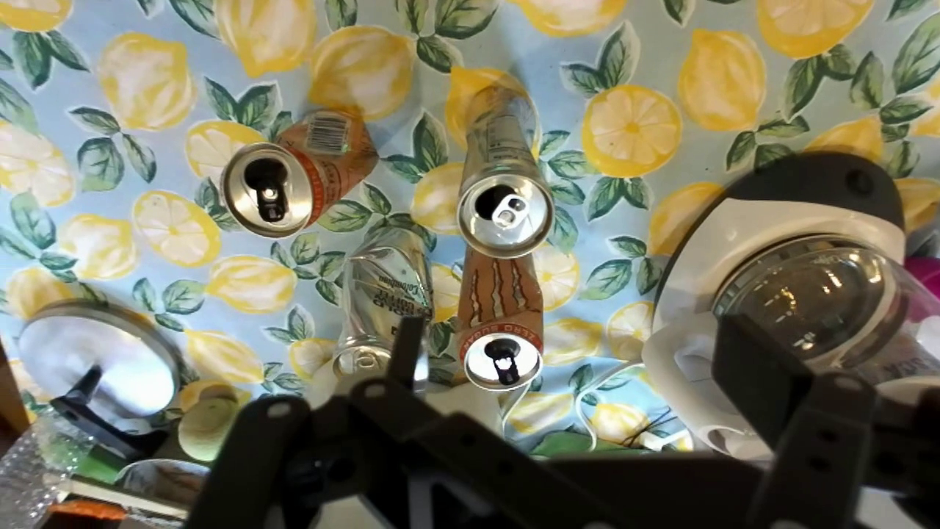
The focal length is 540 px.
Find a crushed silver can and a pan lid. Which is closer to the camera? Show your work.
Crushed silver can: pixel (386, 270), depth ≈ 43.7 cm
Pan lid: pixel (79, 336), depth ≈ 53.7 cm
Comparison: 43.7 < 53.7
Closer to the camera: crushed silver can
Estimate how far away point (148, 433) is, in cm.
62.9
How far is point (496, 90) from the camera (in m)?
0.40
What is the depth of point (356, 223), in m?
0.48
